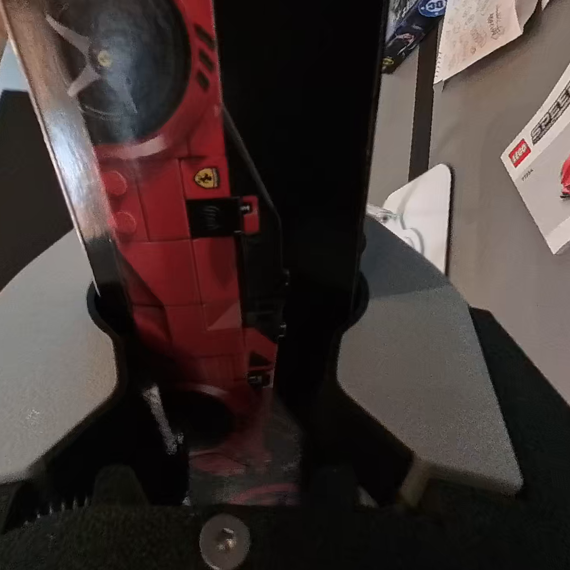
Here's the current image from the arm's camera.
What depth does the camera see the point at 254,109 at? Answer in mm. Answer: 64 millimeters.
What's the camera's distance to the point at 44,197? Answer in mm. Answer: 507 millimeters.
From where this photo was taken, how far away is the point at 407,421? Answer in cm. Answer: 7.3 centimeters.
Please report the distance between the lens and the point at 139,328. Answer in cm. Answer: 8.9 centimeters.
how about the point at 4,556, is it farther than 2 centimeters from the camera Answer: Yes.
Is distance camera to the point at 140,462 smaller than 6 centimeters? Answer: No.
